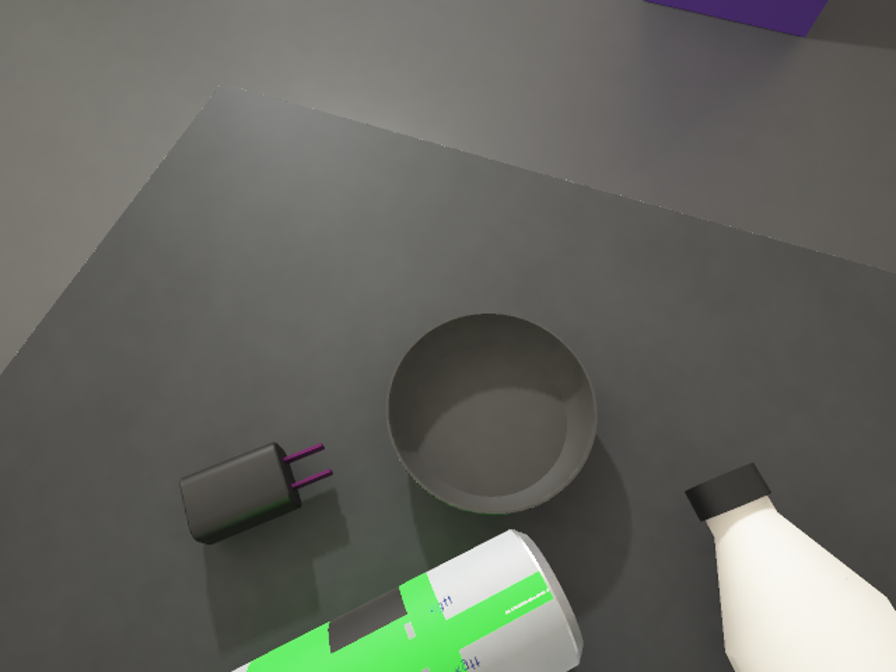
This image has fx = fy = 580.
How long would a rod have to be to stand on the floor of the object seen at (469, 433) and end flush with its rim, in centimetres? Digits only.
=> 1.8
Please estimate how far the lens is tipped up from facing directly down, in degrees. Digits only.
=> 26
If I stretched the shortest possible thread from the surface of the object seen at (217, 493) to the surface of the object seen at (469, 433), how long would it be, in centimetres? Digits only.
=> 3.0
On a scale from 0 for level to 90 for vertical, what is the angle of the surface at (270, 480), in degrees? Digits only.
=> 0
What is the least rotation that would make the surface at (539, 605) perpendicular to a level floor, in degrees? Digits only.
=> 86
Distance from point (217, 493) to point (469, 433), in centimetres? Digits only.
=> 11.4
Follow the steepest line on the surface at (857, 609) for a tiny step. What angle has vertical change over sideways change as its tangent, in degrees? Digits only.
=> 27
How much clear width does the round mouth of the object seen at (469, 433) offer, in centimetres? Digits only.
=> 9.4
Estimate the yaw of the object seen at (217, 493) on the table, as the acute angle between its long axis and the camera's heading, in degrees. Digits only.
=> 67
